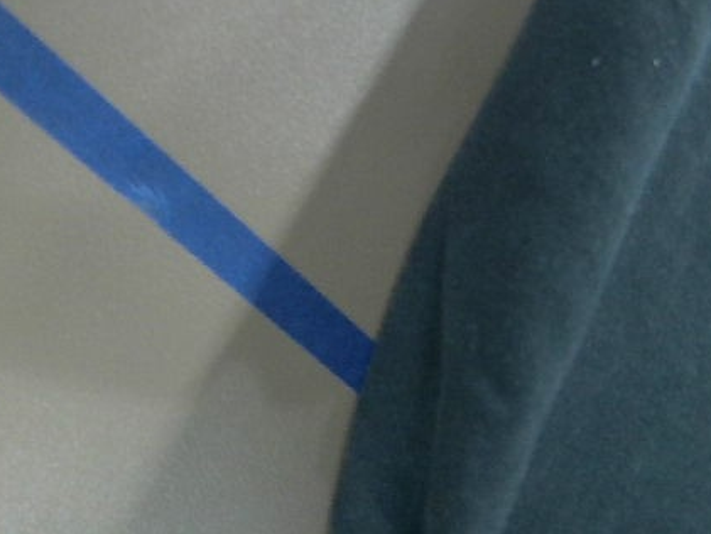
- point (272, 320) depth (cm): 14.6
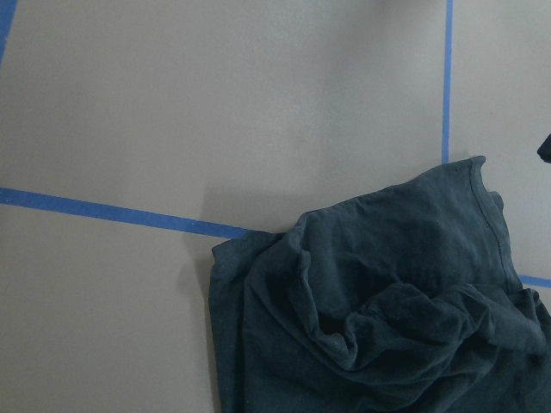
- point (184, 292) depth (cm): 28.6
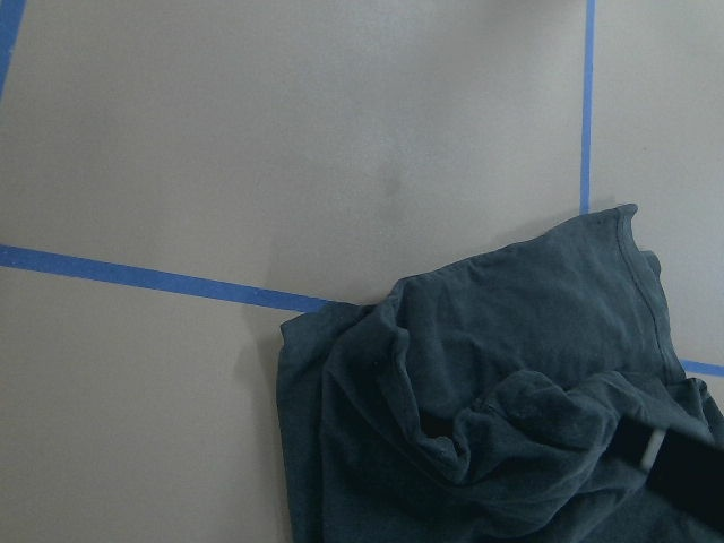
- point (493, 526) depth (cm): 32.2
